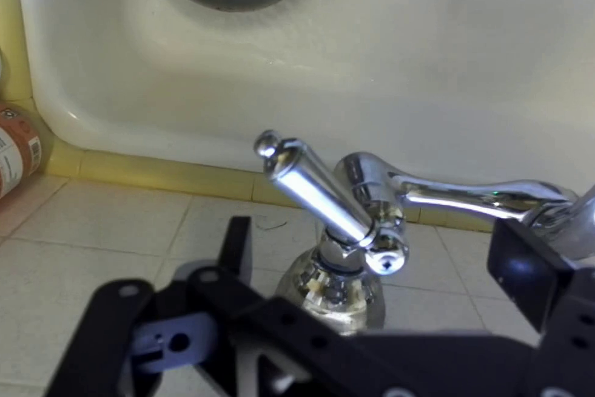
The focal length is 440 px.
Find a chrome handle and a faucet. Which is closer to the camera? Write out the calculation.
Chrome handle: at (297, 172), depth ≈ 16.6 cm
Faucet: at (327, 285), depth ≈ 26.4 cm
Depths: 16.6 < 26.4
Answer: chrome handle
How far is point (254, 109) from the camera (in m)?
0.478
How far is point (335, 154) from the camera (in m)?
0.443
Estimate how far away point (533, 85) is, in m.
0.512
